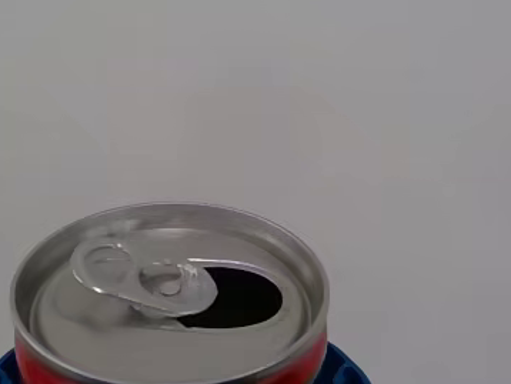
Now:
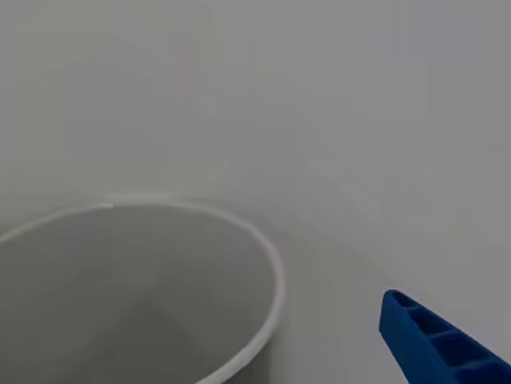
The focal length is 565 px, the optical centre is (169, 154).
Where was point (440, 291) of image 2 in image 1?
out of view
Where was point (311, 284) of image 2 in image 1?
out of view
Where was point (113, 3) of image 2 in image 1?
[195, 153]
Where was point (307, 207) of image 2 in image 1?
out of view
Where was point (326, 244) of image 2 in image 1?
out of view
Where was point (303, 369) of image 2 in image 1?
out of view
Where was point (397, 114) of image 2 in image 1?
out of view
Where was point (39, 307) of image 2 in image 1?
out of view
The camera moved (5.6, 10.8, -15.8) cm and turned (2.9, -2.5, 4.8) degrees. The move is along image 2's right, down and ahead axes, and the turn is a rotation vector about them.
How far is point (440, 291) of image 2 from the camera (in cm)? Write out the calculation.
In image 1: out of view, so can't triangulate
Estimated depth: about 40.8 cm
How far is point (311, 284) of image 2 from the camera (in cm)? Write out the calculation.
In image 1: out of view, so can't triangulate
Estimated depth: about 42.2 cm
